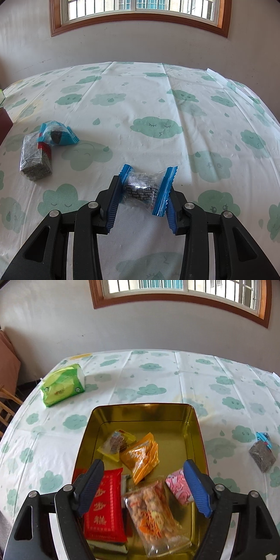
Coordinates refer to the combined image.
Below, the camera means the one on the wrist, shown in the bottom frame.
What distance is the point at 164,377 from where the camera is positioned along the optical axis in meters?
0.347

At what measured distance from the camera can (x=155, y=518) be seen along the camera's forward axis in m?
0.119

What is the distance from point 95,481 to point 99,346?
1326 millimetres

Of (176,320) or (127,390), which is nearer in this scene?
(127,390)

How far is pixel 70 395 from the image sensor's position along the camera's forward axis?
0.329 m

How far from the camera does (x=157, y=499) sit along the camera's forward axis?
136mm

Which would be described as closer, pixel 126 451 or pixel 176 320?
pixel 126 451

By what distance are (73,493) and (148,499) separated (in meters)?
0.101

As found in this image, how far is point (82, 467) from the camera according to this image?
17.5cm

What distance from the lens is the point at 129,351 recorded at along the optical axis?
48.6cm

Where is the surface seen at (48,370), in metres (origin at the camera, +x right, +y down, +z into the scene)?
(-1.238, -0.684, 1.399)

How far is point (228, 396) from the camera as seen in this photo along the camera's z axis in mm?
287

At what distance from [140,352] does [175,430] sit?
36.7cm

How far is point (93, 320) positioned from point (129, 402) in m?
1.133

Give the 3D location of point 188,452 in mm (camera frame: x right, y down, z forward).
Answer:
(82, 56, 210)

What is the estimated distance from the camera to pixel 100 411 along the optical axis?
23.1cm

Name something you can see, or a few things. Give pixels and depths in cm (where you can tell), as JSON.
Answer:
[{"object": "orange packet", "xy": [142, 456], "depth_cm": 17.8}, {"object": "yellow-edged clear packet", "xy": [116, 443]}, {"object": "gold tin", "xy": [194, 418], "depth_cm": 19.6}, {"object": "pink patterned packet", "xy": [177, 485], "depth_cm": 15.6}, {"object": "cloud-print tablecloth", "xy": [166, 377], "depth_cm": 34.9}, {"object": "green tissue pack", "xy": [62, 384], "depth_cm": 30.8}]

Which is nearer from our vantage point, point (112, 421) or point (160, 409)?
point (160, 409)
